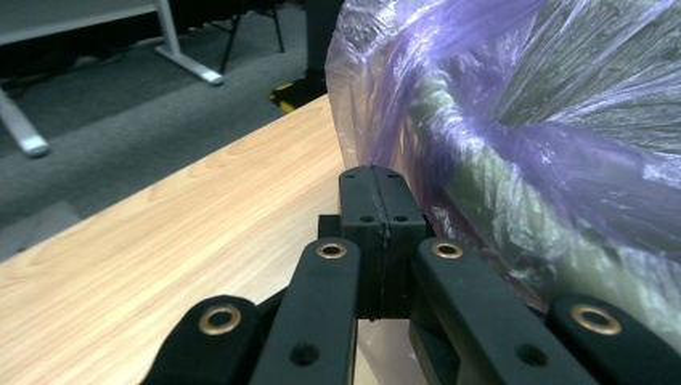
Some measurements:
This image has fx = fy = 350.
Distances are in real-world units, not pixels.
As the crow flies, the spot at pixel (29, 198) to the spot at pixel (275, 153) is 117 cm.
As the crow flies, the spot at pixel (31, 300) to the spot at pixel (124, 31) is 196 cm.
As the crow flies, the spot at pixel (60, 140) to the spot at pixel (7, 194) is 28 cm.
